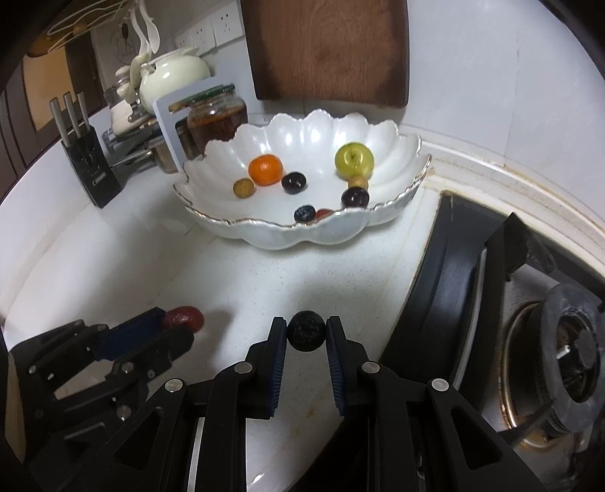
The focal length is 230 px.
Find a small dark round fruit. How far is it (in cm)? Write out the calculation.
Position in the image: (306, 333)
Opposite edges: (306, 310), (306, 352)
Apparent size = 352 - 310 = 42 px
True size ~ 2.2 cm
Depth = focal length * true size / apparent size = 230 * 2.2 / 42 = 12.0 cm
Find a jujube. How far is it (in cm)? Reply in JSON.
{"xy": [184, 316], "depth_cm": 12.3}
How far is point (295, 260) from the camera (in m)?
0.21
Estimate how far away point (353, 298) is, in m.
0.18
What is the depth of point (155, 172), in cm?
46.0
